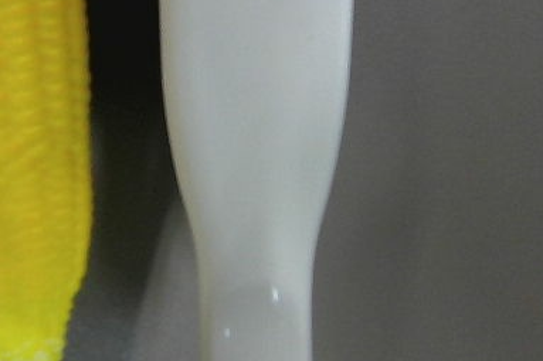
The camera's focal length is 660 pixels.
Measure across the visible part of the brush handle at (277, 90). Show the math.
Actual span ≈ 3.2 cm
Edge pixels: (165, 90), (345, 90)
Apparent span = 345 − 165 = 180 px
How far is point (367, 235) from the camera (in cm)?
20.7
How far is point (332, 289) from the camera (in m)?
0.209
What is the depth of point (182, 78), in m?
0.114
